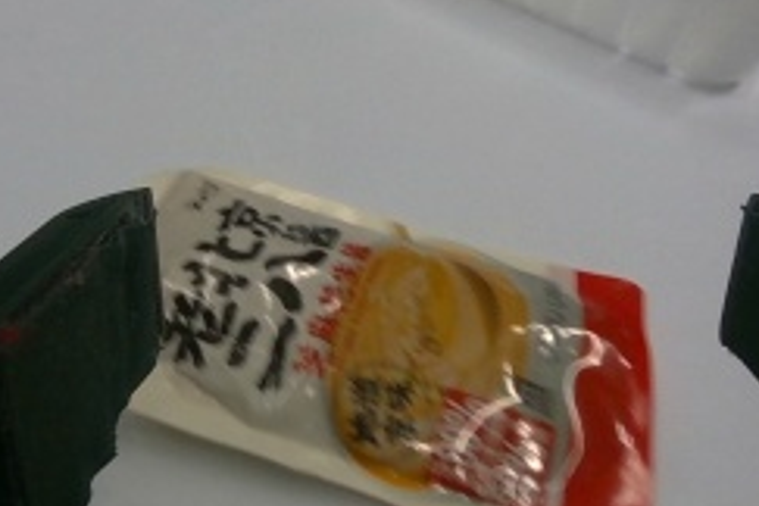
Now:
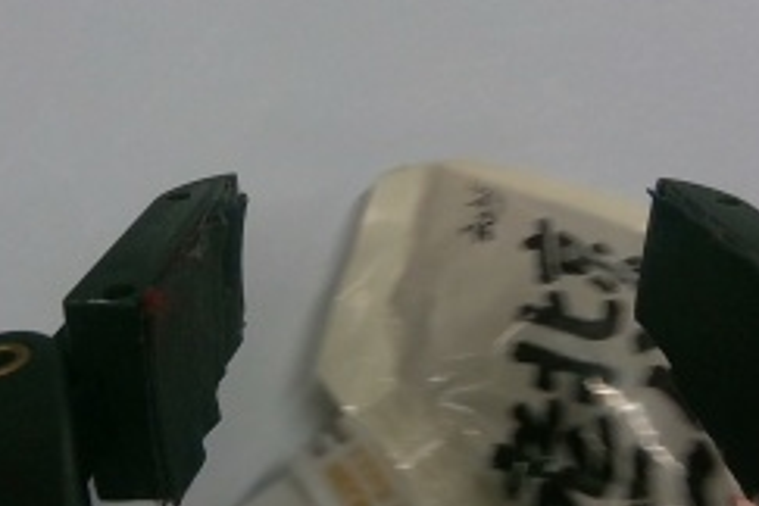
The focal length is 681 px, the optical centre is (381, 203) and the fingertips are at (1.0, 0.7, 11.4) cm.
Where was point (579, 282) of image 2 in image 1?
[245, 232]
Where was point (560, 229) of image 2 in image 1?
[248, 205]
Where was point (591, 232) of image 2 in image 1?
[271, 208]
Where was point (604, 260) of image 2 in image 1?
[272, 223]
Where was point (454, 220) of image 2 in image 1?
[184, 198]
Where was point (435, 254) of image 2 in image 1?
[162, 216]
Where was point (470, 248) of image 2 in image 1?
[186, 212]
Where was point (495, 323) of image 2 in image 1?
[180, 251]
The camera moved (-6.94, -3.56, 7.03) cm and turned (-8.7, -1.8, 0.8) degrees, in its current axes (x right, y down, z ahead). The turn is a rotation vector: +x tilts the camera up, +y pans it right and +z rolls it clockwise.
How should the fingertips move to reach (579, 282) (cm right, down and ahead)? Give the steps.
Match in image 1: (245, 232)
Lens distortion: small
With the camera's turn undone = (245, 232) rotated by (8.7, 1.8, -0.8) degrees = (266, 130)
Shift in x = 266 - 579 = -313 px
Pixels from centre = 266 - 381 = -115 px
Depth = (focal length × move right - pixels from centre × move ahead) / shift = (681 × (-6.94) - (-115) × 7.03) / (-313) = (-4726.14 - (-808.45)) / (-313) = -3917.69 / (-313) = 12.5 cm
Right of the camera = (x - centre x) × depth / focal length = (579 - 381) × 12.5 / 681 = 3.6 cm
Down from the camera = (y - centre y) × depth / focal length = (282 - 203) × 12.5 / 681 = 1.5 cm
Offset = (right, down, depth) - fingertips = (3.6, 1.5, 12.5) - (1.0, 0.7, 11.4) = (2.6, 0.8, 1.1) cm
Is that point where the fingertips would close? maybe
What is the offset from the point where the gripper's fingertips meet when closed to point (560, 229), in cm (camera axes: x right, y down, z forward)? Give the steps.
Match in image 1: (248, 205)
Lens distortion: small
With the camera's turn undone = (248, 205) rotated by (8.7, 1.8, -0.8) degrees = (268, 103)
Shift in x = 268 - 560 = -292 px
Pixels from centre = 268 - 381 = -113 px
Depth = (focal length × move right - pixels from centre × move ahead) / shift = (681 × (-6.94) - (-113) × 7.03) / (-292) = (-4726.14 - (-794.39)) / (-292) = -3931.75 / (-292) = 13.5 cm
Right of the camera = (x - centre x) × depth / focal length = (560 - 381) × 13.5 / 681 = 3.5 cm
Down from the camera = (y - centre y) × depth / focal length = (229 - 203) × 13.5 / 681 = 0.5 cm
Offset = (right, down, depth) - fingertips = (3.5, 0.5, 13.5) - (1.0, 0.7, 11.4) = (2.5, -0.2, 2.1) cm
Is that point where the fingertips would close? no
